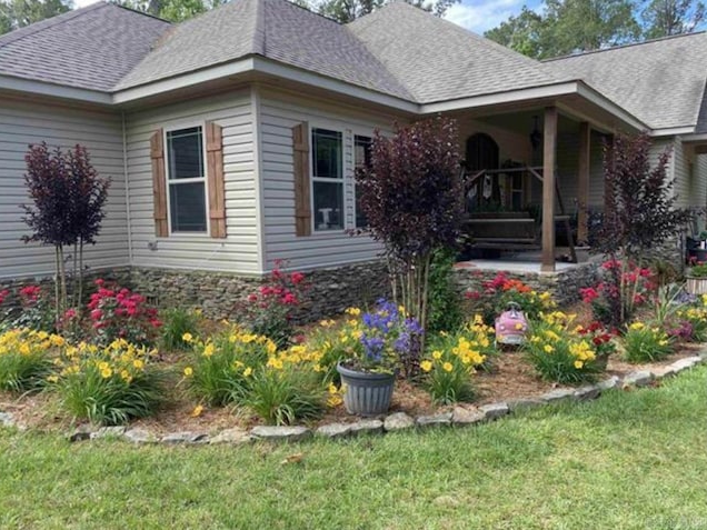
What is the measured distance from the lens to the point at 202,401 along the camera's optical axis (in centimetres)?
384

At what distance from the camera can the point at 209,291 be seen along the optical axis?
710 centimetres

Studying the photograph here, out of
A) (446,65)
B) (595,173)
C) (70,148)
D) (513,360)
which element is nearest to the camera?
(513,360)

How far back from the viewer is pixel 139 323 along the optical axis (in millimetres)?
5035

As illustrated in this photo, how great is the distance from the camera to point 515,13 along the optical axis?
112ft

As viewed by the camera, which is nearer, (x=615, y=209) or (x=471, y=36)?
(x=615, y=209)

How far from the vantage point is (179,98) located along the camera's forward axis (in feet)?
22.9

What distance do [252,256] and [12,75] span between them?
11.6 ft

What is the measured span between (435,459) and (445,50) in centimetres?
865

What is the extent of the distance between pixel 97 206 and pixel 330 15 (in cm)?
2218

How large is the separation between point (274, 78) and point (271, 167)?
106cm

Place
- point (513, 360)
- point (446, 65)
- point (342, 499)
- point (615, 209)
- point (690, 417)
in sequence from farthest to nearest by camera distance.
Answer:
1. point (446, 65)
2. point (615, 209)
3. point (513, 360)
4. point (690, 417)
5. point (342, 499)

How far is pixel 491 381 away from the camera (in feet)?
14.2

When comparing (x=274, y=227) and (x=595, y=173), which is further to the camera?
(x=595, y=173)

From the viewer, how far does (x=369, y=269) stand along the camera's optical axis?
827 centimetres

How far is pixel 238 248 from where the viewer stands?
669 centimetres

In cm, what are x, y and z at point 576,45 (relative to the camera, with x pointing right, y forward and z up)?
(1360, 3188, 1343)

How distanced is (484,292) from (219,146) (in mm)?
3842

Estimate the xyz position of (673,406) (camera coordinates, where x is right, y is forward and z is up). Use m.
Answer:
(2.33, 3.81, -1.03)

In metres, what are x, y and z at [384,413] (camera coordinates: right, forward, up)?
(0.21, 3.62, -1.03)

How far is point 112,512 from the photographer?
2.52 meters

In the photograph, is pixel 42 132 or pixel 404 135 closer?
pixel 404 135

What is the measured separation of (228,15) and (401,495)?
8.02 m
